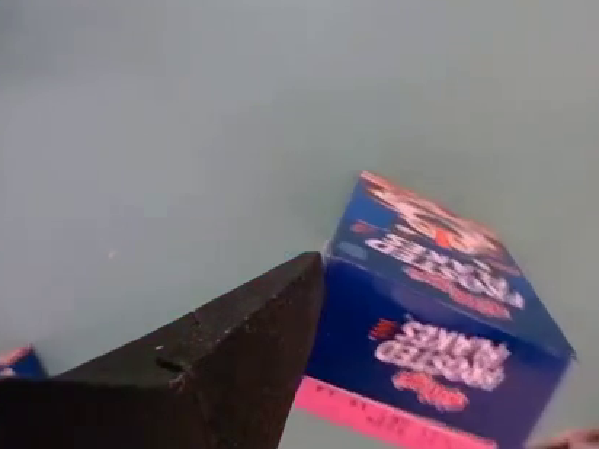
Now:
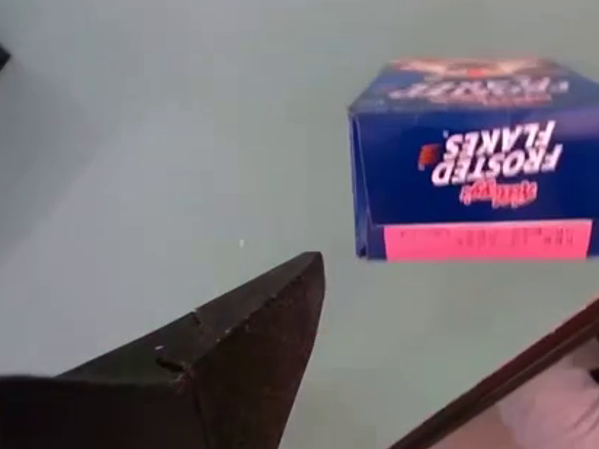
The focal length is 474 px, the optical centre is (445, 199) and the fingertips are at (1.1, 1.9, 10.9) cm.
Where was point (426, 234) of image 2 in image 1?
[342, 399]
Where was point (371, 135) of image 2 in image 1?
[342, 288]
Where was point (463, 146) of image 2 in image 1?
[418, 334]
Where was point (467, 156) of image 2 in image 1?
[417, 344]
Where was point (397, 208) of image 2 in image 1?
[332, 365]
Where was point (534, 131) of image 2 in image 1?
[485, 346]
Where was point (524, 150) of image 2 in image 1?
[469, 360]
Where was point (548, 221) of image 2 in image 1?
[459, 433]
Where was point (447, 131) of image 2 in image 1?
[411, 315]
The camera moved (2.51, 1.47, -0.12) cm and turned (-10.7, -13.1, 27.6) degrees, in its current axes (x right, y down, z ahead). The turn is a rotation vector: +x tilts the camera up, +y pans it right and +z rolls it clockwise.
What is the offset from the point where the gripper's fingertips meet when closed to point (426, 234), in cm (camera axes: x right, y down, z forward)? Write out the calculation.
Same point in image 1: (342, 399)
Lens distortion: small
With the camera's turn undone = (342, 399) rotated by (10.7, 13.1, -27.6) degrees = (528, 302)
Parallax in x = 528 - 426 = 102 px
Pixels from centre = 528 - 445 = 83 px
Depth = (focal length * move right - pixels from centre * move ahead) / parallax = (474 * 2.51 - 83 * (-0.12)) / 102 = (1189.74 - (-9.96)) / 102 = 1199.7 / 102 = 11.8 cm
Right of the camera = (x - centre x) * depth / focal length = (426 - 445) * 11.8 / 474 = -0.5 cm
Down from the camera = (y - centre y) * depth / focal length = (234 - 199) * 11.8 / 474 = 0.9 cm
From the fingertips = (right, down, depth) - fingertips = (-0.5, 0.9, 11.8) - (1.1, 1.9, 10.9) = (-1.6, -1.0, 0.9) cm
Between the fingers? maybe
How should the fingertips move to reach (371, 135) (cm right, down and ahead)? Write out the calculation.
Same point in image 1: (342, 288)
Lens distortion: small
With the camera's turn undone = (342, 288) rotated by (10.7, 13.1, -27.6) degrees = (479, 212)
Parallax in x = 479 - 371 = 108 px
Pixels from centre = 479 - 445 = 34 px
Depth = (focal length * move right - pixels from centre * move ahead) / parallax = (474 * 2.51 - 34 * (-0.12)) / 108 = (1189.74 - (-4.08)) / 108 = 1193.82 / 108 = 11.1 cm
Right of the camera = (x - centre x) * depth / focal length = (371 - 445) * 11.1 / 474 = -1.7 cm
Down from the camera = (y - centre y) * depth / focal length = (135 - 199) * 11.1 / 474 = -1.5 cm
From the fingertips = (right, down, depth) - fingertips = (-1.7, -1.5, 11.1) - (1.1, 1.9, 10.9) = (-2.8, -3.4, 0.2) cm
Between the fingers? no
